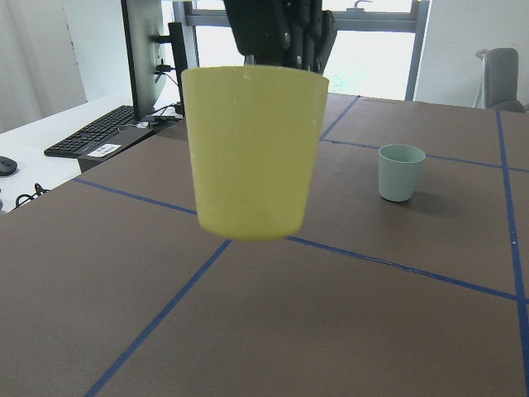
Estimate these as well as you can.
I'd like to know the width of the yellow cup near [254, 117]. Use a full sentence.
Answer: Edge to edge, the yellow cup near [254, 117] spans 2.4in.
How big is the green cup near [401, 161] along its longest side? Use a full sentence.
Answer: A ruler laid along the green cup near [401, 161] would read about 4.0in.
